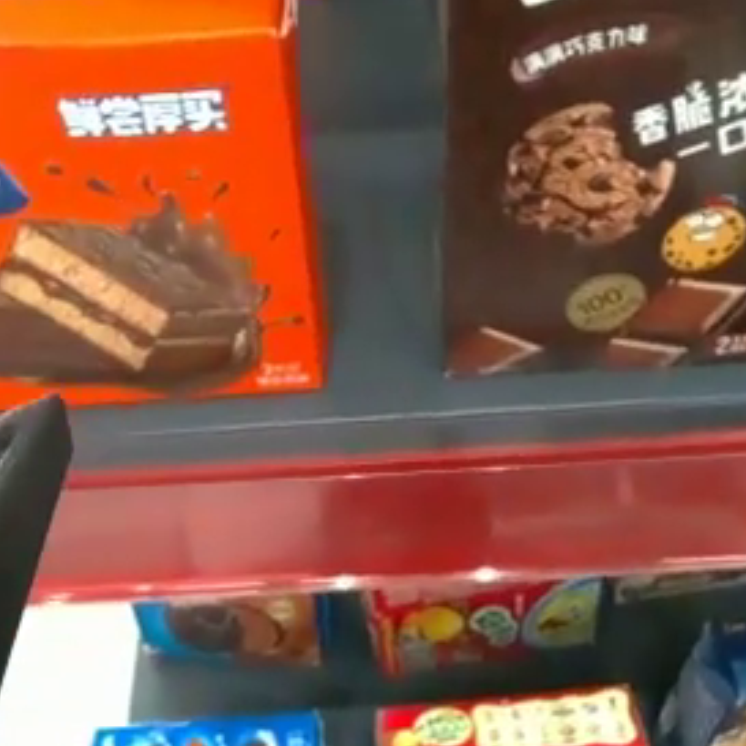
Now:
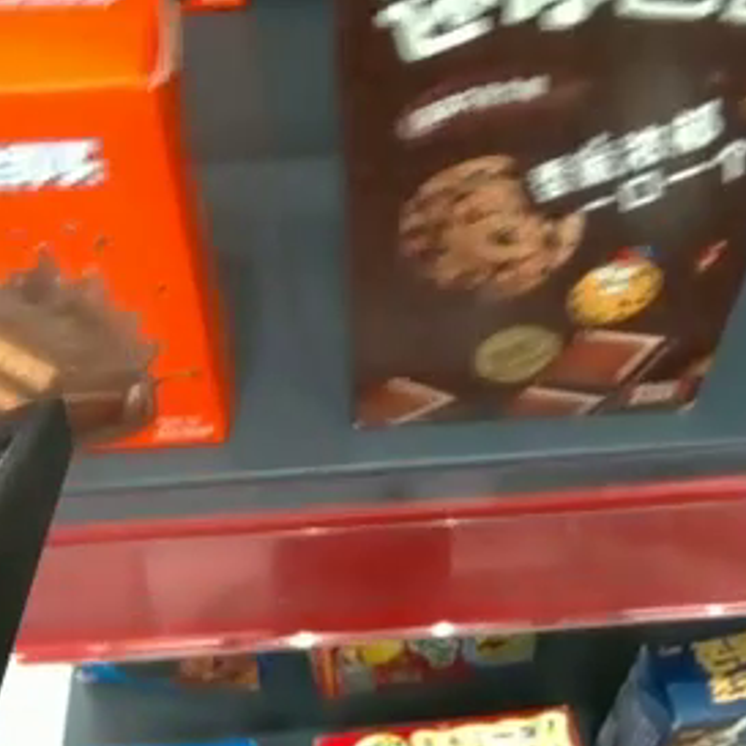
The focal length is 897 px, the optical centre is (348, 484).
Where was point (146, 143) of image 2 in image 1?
[267, 91]
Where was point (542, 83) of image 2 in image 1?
[643, 31]
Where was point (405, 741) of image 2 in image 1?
[467, 715]
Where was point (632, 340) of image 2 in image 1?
[718, 289]
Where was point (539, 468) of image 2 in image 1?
[624, 415]
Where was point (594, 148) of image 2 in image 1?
[690, 95]
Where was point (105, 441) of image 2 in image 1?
[207, 388]
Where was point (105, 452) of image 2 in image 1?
[207, 399]
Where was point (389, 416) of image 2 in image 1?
[479, 365]
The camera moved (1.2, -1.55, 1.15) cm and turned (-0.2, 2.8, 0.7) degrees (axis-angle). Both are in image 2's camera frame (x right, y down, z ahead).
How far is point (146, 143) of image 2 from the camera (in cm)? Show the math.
Match in image 1: (267, 91)
Lens distortion: small
Without the rotation = (267, 91) rotated by (0.2, -2.8, -0.7) degrees = (218, 86)
Shift in x = 218 - 146 = 72 px
Pixels from centre = 218 - 348 = -130 px
Depth = (focal length * move right - pixels from centre * move ahead) / shift = (897 * 1.2 - (-130) * 1.15) / 72 = (1076.4 - (-149.5)) / 72 = 1225.9 / 72 = 17.0 cm
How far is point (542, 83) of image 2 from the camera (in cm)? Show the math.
Match in image 1: (643, 31)
Lens distortion: small
Without the rotation = (643, 31) rotated by (0.2, -2.8, -0.7) degrees = (590, 30)
Shift in y = 30 - 83 = -53 px
Pixels from centre = 30 - 484 = -454 px
Depth = (focal length * move down - pixels from centre * move ahead) / shift = (897 * (-1.55) - (-454) * 1.15) / (-53) = (-1390.35 - (-522.1)) / (-53) = -868.25 / (-53) = 16.4 cm
